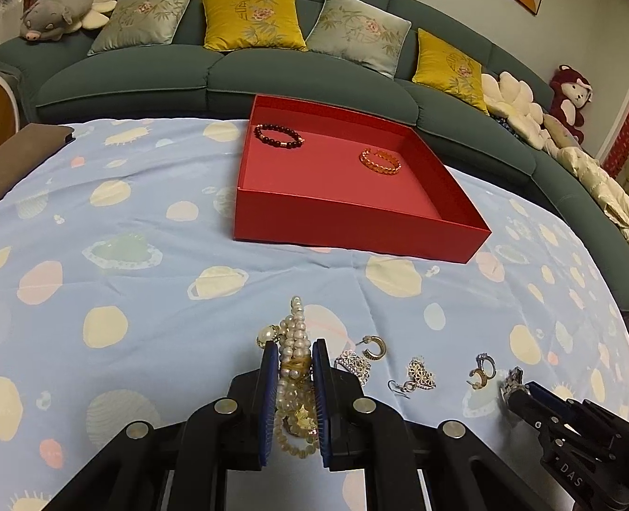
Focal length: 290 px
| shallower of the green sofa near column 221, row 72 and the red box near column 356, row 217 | red box |
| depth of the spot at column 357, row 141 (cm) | 41.6 |
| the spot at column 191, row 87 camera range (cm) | 72.3 |
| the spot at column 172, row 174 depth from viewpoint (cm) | 27.0 |
